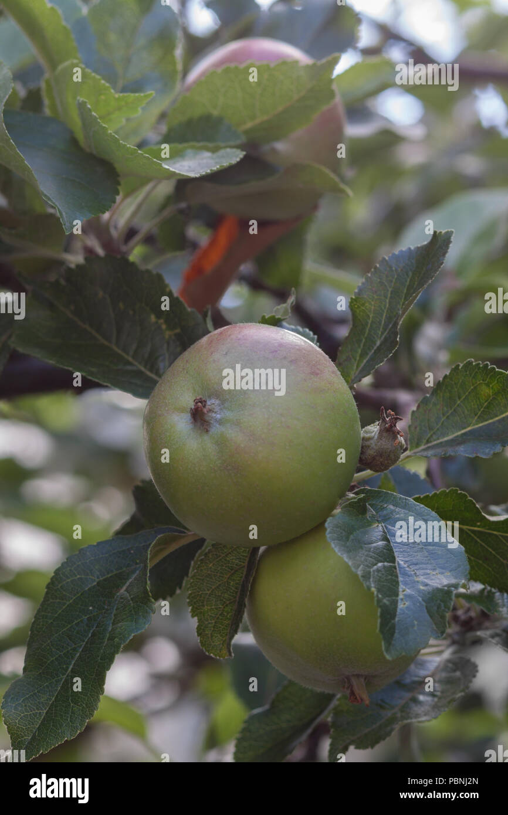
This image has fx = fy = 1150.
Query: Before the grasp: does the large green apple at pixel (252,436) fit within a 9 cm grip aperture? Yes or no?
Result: yes
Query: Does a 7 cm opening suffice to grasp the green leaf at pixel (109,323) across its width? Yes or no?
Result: yes
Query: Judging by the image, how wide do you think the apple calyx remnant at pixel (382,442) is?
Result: Somewhere near 1.3 cm.
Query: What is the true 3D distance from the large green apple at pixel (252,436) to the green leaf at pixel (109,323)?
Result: Close to 9.0 cm.
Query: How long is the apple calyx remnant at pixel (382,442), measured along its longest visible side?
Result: 1.9 cm or so.
